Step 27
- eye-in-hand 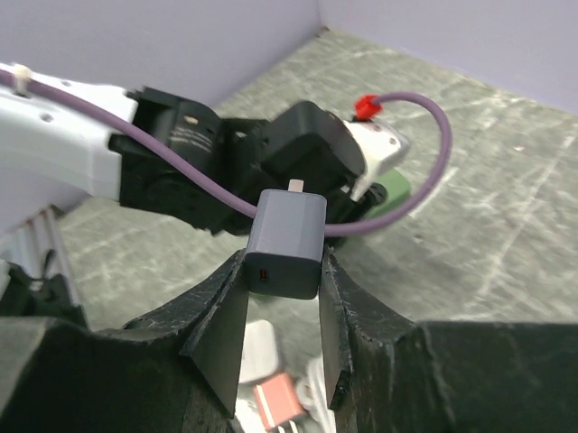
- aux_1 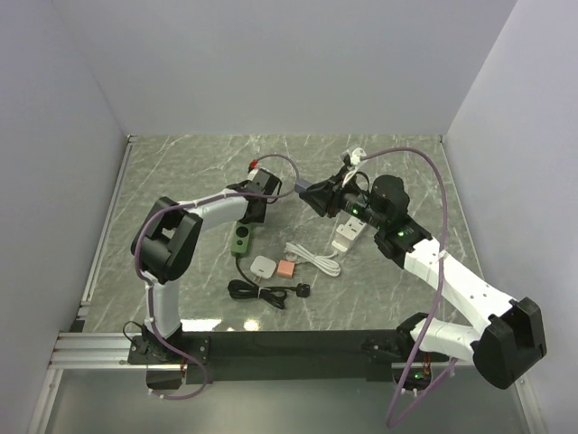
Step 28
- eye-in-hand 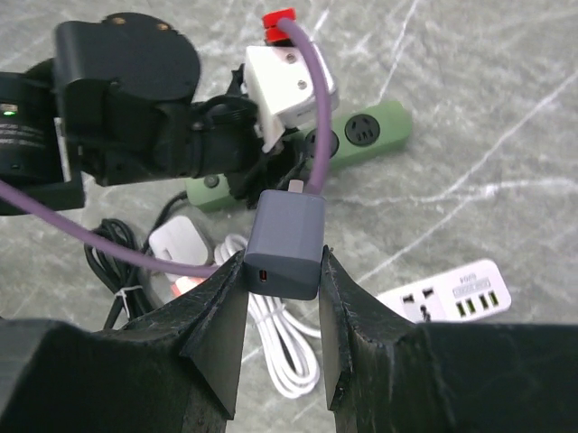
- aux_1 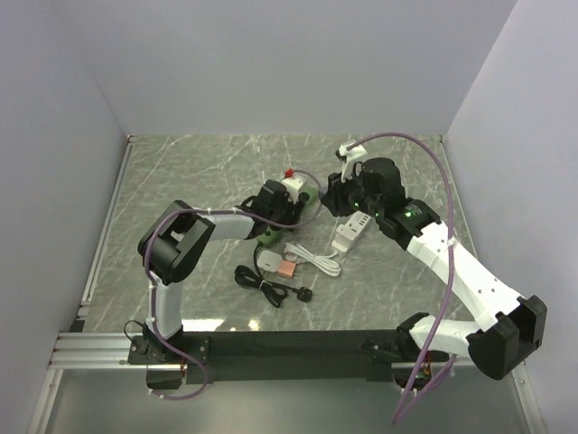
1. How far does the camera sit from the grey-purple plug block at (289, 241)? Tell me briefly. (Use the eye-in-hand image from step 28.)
About 5 inches.
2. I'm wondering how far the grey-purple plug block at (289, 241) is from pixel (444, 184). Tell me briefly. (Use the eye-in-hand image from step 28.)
Close to 12 inches.
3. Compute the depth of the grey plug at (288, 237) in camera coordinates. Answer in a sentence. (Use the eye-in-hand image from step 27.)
I'd say 5 inches.
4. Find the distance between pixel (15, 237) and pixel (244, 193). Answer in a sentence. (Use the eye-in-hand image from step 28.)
They're about 13 inches apart.
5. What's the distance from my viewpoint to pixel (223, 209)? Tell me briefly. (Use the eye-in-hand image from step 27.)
10 inches.
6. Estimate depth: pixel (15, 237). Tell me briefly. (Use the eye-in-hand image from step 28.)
17 inches, roughly.
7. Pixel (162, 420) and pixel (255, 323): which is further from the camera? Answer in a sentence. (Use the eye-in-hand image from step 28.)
Pixel (255, 323) sits farther back.
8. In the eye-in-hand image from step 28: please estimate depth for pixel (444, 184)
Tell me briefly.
15 inches or so.
